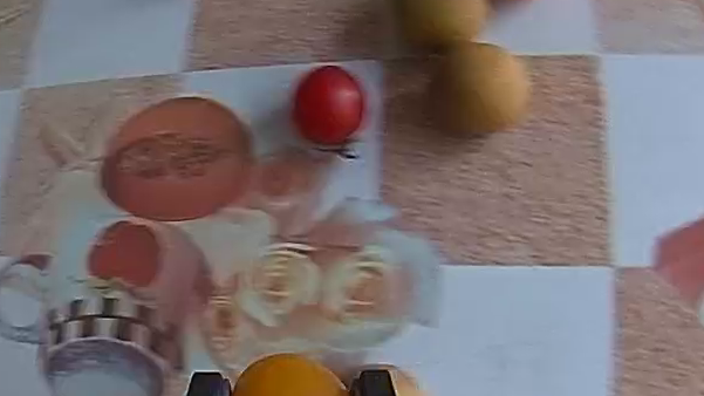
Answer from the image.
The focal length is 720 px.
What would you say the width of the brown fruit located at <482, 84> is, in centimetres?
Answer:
2.6 centimetres
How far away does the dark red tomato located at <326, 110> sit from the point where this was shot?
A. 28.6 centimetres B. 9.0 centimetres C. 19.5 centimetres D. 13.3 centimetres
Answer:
C
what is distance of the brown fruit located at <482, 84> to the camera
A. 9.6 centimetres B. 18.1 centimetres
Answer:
B
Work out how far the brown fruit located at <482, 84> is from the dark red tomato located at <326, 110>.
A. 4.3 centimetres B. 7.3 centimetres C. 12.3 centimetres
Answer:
A
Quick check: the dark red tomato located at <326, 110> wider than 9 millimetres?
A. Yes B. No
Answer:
A
